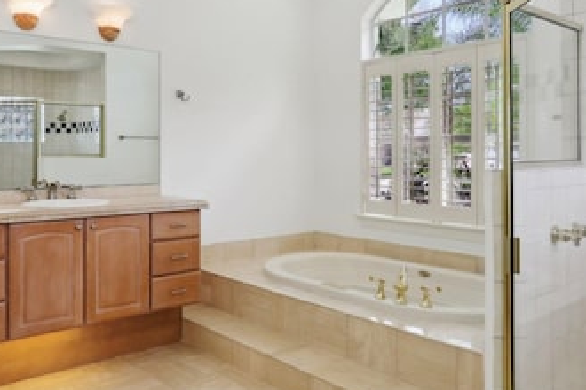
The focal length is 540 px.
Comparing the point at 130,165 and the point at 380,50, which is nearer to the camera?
the point at 130,165

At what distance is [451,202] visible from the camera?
3.80 m

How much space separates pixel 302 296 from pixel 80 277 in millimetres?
1243

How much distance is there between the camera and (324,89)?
4.49 metres

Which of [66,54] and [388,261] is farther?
[388,261]

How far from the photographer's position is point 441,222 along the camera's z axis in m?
3.84

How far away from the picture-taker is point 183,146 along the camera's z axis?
3755 millimetres

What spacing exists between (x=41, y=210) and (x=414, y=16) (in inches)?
114

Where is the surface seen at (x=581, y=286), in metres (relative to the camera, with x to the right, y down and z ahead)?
(0.93, 0.29, 1.97)

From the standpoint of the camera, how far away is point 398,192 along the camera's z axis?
406 centimetres

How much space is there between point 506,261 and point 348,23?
2713 mm

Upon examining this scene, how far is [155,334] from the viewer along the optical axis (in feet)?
11.0

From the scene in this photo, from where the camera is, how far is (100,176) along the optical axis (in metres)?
3.31

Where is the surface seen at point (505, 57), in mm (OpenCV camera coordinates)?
(786, -528, 2125)

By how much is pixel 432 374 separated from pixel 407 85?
6.88 feet

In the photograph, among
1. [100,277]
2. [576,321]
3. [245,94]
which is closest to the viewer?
[576,321]

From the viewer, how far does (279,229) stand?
14.5 feet

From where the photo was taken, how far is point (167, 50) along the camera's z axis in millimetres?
3591

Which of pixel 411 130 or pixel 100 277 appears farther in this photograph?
pixel 411 130

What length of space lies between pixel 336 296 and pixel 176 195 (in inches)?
51.3

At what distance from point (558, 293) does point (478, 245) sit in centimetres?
161

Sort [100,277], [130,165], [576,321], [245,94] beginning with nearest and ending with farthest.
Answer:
[576,321]
[100,277]
[130,165]
[245,94]

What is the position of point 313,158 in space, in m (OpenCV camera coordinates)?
(0.15, -0.32, 4.62)
